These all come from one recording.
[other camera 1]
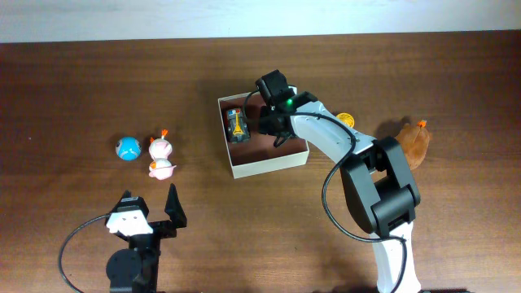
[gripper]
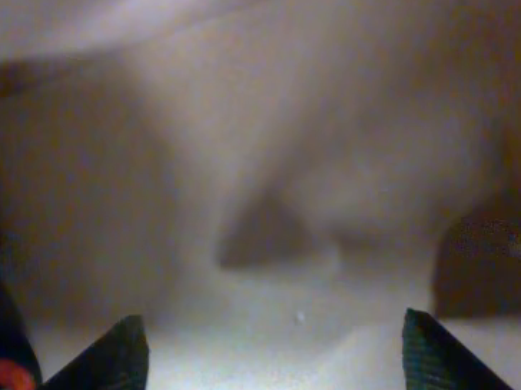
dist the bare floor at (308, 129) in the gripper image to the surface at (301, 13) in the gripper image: 1.1 in.
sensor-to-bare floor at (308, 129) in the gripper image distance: 4.3 in.
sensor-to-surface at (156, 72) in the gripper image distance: 4.5 in.
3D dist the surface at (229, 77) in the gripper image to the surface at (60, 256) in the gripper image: 2.6 in.
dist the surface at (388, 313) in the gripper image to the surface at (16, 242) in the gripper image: 3.9 in.
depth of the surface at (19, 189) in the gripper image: 4.9 in.
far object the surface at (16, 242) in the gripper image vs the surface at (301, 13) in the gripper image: The surface at (16, 242) in the gripper image.
